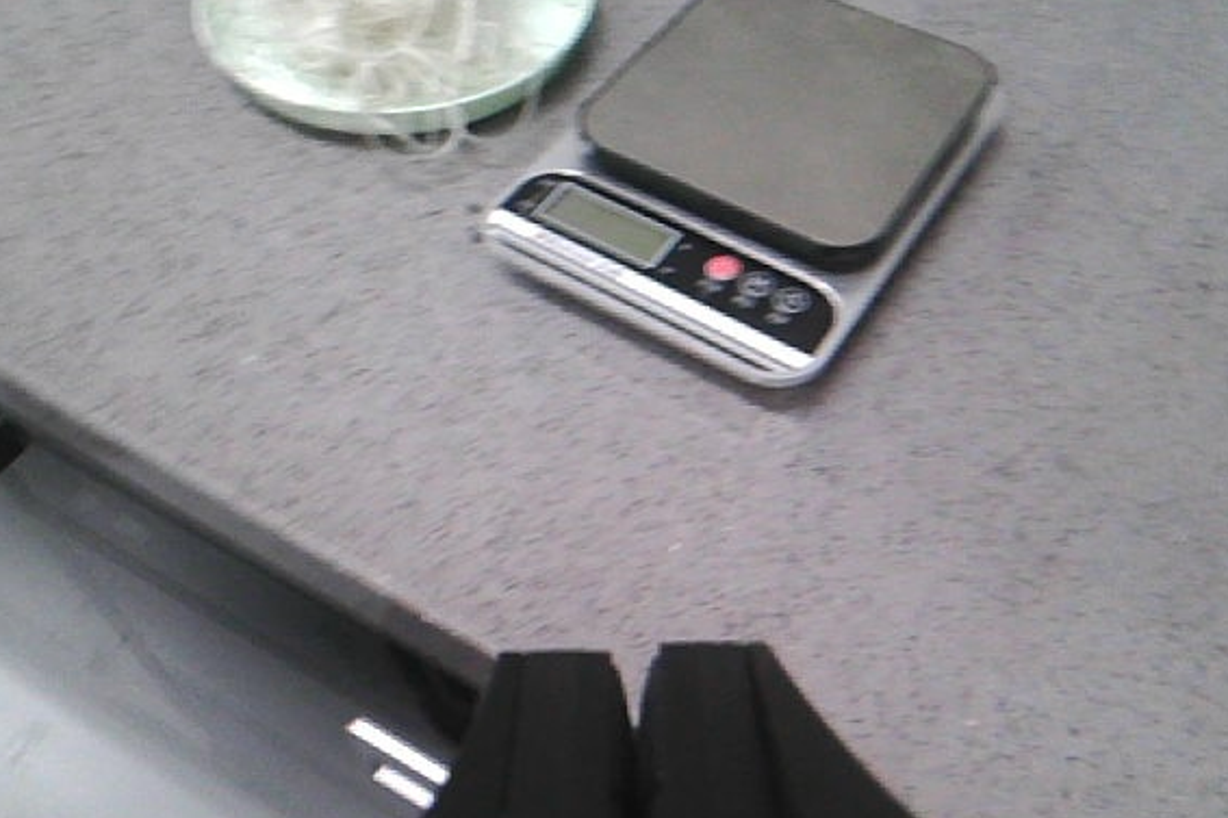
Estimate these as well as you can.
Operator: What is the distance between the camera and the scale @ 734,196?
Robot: 0.408 m
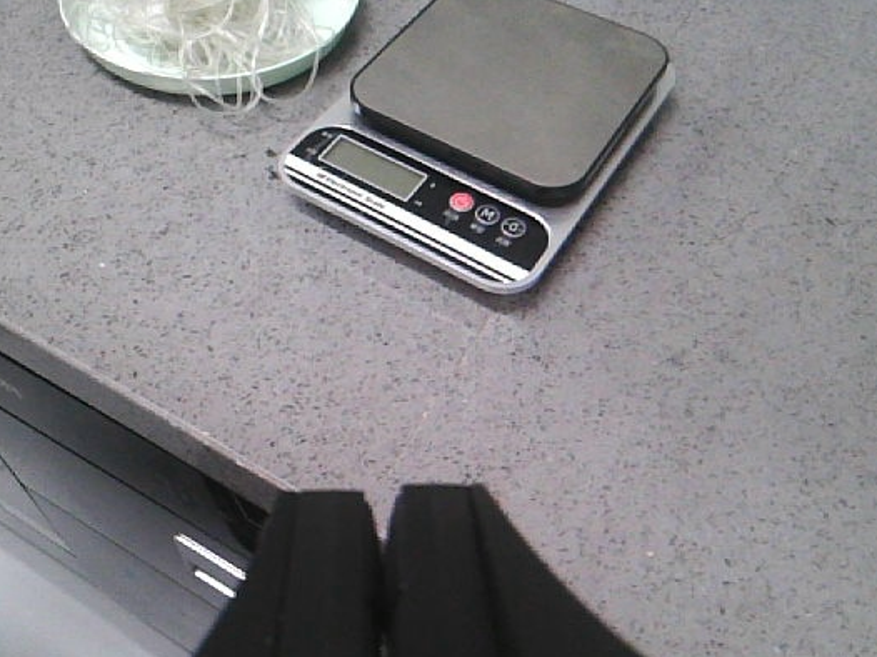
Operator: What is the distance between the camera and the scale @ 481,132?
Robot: 0.416 m
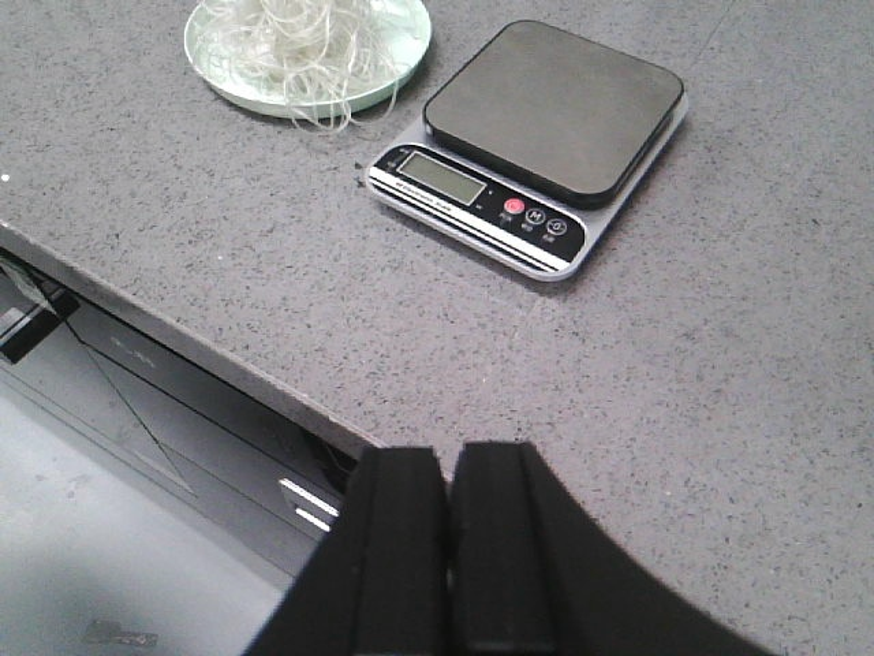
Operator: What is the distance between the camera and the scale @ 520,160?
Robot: 0.410 m
